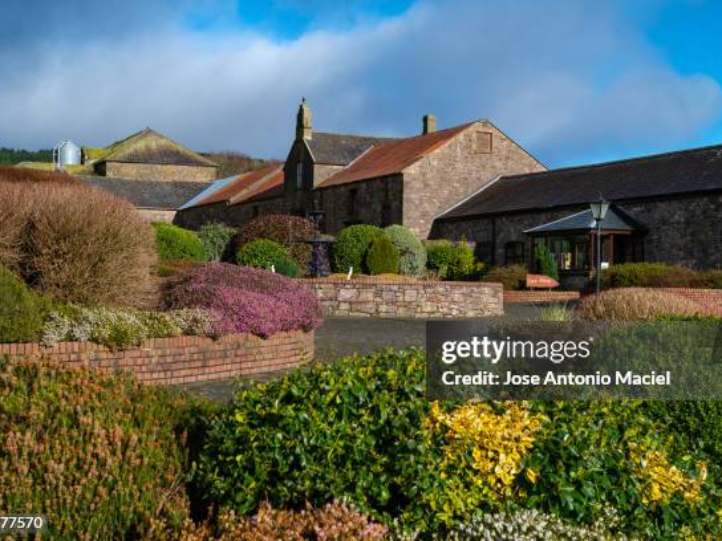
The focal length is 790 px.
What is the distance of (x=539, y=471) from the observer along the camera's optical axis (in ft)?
13.9

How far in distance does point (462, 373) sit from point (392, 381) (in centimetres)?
65

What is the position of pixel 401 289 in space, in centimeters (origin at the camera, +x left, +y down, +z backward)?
(-98, 47, -1904)

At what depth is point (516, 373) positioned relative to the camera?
5.46 m

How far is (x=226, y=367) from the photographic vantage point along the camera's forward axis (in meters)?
9.37

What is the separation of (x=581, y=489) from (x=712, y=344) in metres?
2.80

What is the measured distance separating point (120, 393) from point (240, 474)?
1265mm

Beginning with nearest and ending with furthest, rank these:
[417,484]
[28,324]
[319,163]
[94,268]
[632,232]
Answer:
[417,484] → [28,324] → [94,268] → [632,232] → [319,163]

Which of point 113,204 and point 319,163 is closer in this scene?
point 113,204

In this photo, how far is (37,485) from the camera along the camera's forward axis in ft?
13.4

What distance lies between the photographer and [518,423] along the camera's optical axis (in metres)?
4.40

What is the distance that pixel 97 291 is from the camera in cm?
974

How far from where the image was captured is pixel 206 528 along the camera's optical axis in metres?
4.02

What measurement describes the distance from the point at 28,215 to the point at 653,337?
746cm

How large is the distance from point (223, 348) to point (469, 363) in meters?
4.80

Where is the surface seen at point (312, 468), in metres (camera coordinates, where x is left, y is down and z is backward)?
(0.25, 1.03, -4.10)

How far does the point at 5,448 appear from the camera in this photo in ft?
13.9

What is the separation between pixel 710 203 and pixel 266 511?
1109 inches

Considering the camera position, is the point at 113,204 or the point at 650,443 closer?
the point at 650,443

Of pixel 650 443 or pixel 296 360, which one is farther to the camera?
pixel 296 360

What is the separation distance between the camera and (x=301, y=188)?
49184mm

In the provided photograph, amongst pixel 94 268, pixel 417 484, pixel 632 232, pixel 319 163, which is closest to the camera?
pixel 417 484

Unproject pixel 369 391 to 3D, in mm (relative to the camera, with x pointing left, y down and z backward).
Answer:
(-48, 681, -4411)
